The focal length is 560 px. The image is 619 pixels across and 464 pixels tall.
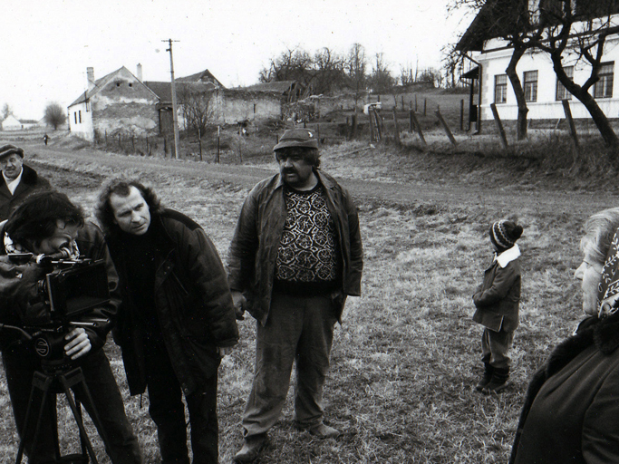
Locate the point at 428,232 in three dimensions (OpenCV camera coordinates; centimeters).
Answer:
(196, 1, 926)

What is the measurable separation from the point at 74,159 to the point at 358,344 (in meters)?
9.52

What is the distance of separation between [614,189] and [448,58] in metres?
6.94

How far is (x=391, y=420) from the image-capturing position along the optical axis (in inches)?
150

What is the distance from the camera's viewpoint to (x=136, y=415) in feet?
13.3

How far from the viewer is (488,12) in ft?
49.4

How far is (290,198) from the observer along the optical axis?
3416 mm

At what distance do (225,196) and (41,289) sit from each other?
12.2 metres

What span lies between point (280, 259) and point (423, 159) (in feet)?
44.4

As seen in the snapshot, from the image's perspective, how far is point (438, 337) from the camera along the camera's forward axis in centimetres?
519

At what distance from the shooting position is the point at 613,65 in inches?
857

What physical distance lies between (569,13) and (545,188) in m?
5.16

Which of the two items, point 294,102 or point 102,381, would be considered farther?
point 294,102

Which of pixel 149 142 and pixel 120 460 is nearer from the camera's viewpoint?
pixel 120 460

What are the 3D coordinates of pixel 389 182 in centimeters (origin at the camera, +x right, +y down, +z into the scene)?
(205, -126, 1446)

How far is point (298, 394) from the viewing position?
3.70 metres

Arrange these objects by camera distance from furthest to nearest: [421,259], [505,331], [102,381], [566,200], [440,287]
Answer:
[566,200] > [421,259] > [440,287] > [505,331] > [102,381]

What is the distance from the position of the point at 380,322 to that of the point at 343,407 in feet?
5.65

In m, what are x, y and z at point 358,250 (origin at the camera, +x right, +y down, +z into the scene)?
(0.31, 0.12, 3.57)

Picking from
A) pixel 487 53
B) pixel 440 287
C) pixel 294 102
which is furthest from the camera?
pixel 294 102

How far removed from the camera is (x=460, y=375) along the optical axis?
441 centimetres

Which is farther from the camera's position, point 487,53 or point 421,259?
point 487,53

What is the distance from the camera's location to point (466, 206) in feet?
33.4
